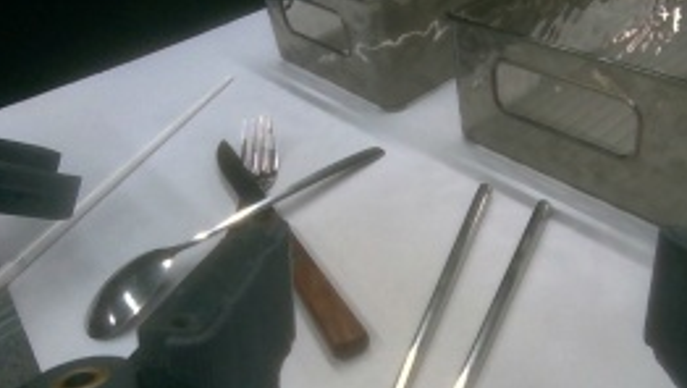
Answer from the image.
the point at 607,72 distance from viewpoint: 9.0 inches.
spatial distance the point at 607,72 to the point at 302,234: 6.6 inches.
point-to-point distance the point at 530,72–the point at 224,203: 7.3 inches.
